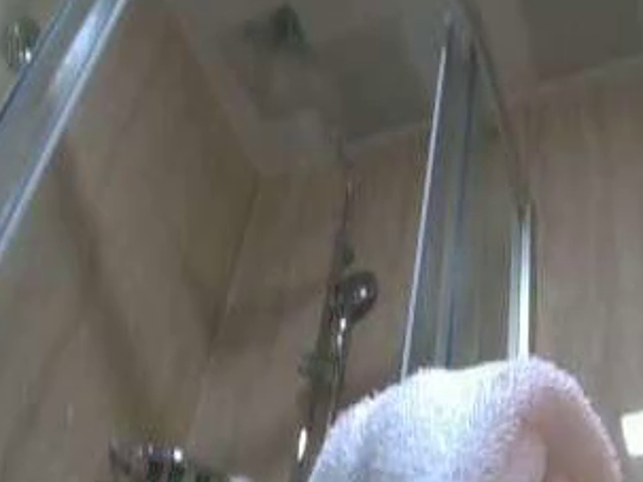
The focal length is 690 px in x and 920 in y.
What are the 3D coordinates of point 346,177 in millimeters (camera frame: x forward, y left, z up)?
(2099, -84, 142)

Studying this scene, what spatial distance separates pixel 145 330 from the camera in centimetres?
176.0

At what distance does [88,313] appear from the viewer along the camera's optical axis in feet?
5.327

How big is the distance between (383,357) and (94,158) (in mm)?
758

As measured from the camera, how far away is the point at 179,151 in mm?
1986

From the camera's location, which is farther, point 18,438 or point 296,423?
point 296,423

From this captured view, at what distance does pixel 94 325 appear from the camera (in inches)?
64.36

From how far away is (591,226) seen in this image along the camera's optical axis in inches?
62.64

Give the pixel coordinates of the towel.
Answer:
(467,480)

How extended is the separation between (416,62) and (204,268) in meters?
0.728

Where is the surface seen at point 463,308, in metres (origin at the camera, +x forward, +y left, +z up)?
(1.166, -0.245, -0.086)

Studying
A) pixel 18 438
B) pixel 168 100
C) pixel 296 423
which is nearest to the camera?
pixel 18 438

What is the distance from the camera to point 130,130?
1835mm

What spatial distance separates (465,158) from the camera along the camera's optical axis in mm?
1371

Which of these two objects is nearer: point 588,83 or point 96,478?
point 96,478

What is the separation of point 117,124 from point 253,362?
1.812ft

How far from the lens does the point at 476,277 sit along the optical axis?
1282 mm

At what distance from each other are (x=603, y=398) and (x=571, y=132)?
63.5cm
